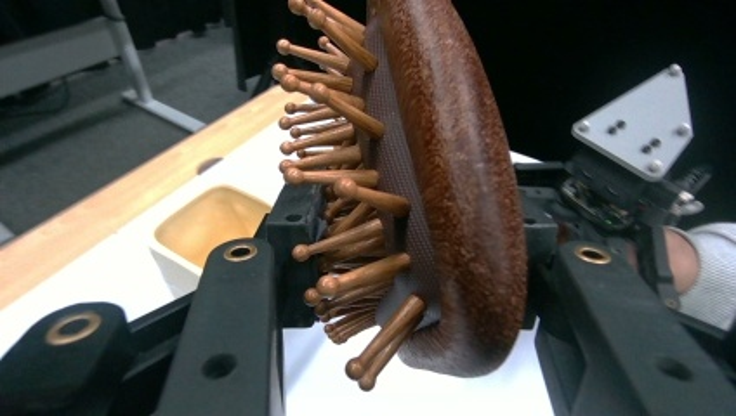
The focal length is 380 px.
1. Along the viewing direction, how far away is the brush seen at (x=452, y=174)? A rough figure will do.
The depth is 7 cm.
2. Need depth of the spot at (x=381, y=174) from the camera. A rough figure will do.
Estimated at 9 cm.
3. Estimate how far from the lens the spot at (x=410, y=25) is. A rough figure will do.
I'd estimate 7 cm.
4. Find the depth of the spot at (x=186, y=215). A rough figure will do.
It's roughly 29 cm from the lens.
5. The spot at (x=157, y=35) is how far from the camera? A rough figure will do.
202 cm, roughly.
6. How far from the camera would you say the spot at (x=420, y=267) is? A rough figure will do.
8 cm or so.
